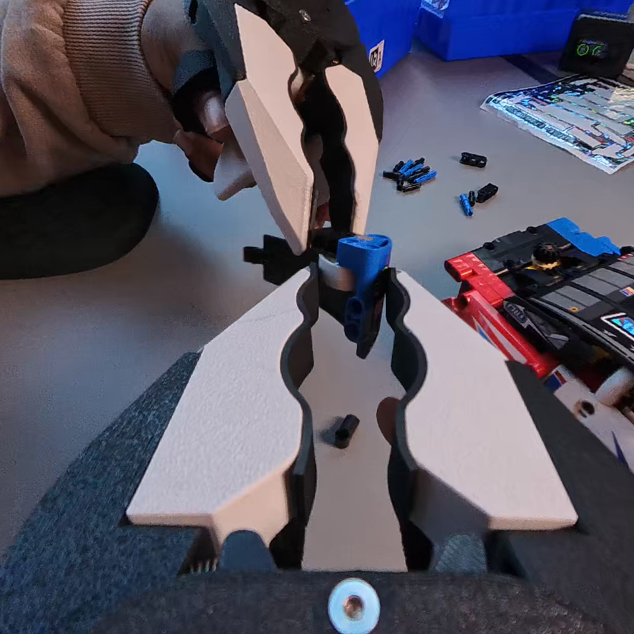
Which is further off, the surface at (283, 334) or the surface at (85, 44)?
The surface at (85, 44).
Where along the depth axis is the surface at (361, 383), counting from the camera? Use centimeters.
23.0cm.
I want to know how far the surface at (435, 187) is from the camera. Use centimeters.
35.0cm.
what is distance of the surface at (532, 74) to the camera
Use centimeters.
50.5cm.
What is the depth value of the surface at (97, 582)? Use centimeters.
5.9cm.
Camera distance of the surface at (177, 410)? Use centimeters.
8.4cm.
